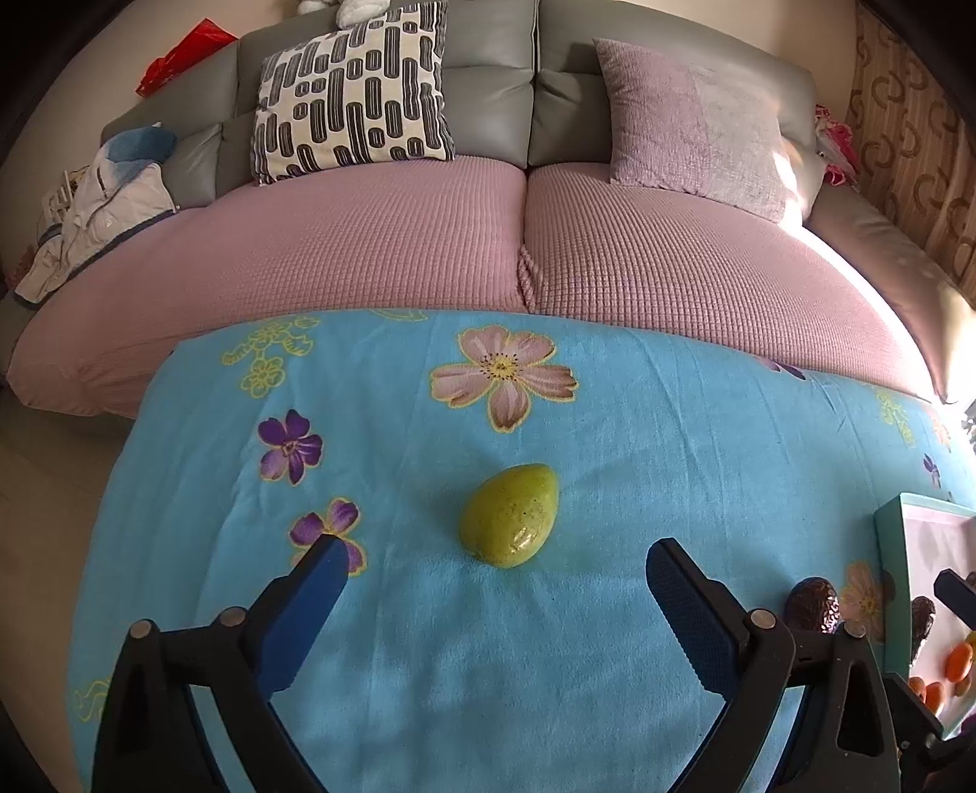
How wide is the green fruit seen at (506,521) from the gripper's point of view? 3.7 cm
Need the green fruit seen at (506,521)'s length. 5.2 cm
How far into the scene is the blue flowered cloth, counting from the camera? 13.6 cm
